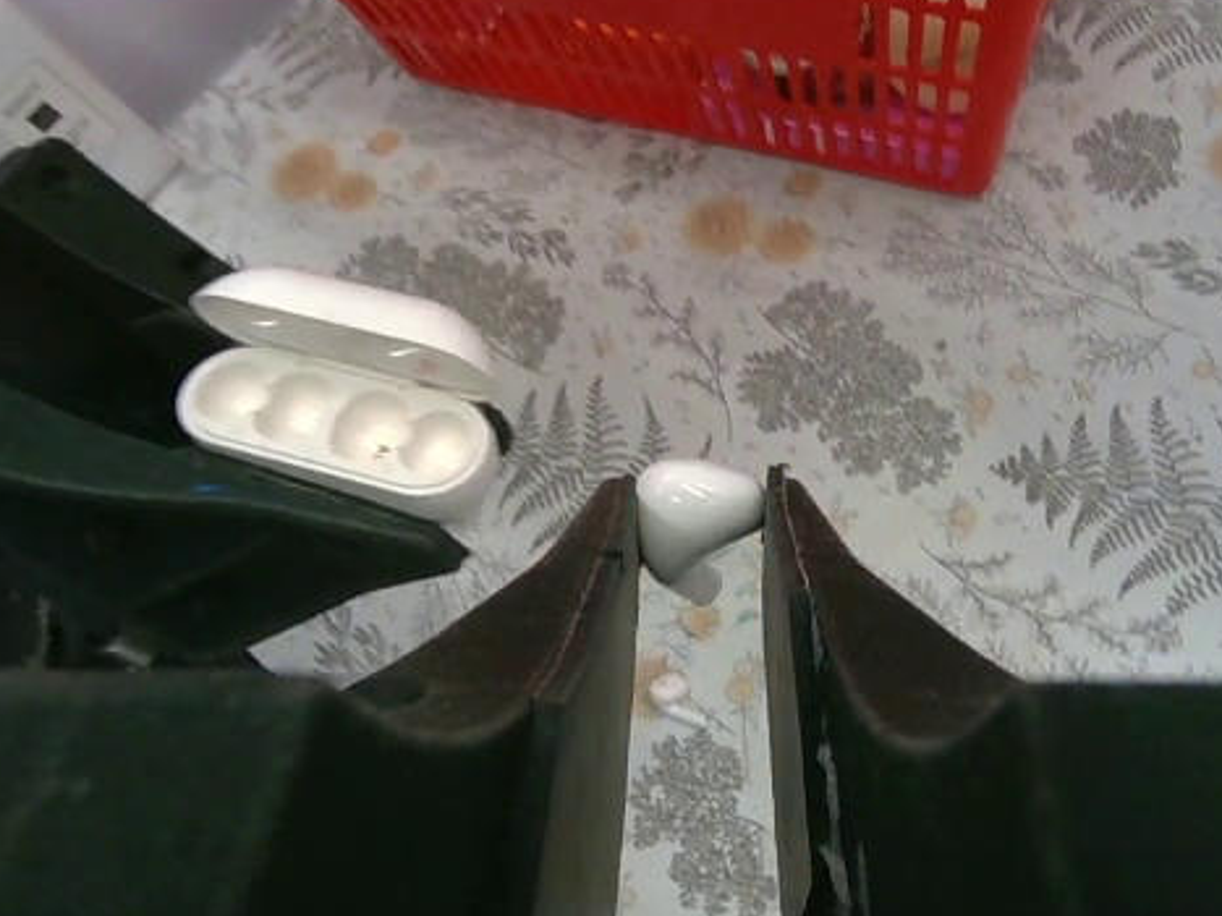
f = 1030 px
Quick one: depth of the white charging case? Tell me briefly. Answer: Depth: 0.213 m.
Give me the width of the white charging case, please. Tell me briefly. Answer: I'd estimate 0.040 m.
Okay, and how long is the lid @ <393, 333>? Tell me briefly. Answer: Around 0.059 m, longest side.
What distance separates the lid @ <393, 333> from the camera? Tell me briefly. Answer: Close to 0.199 m.
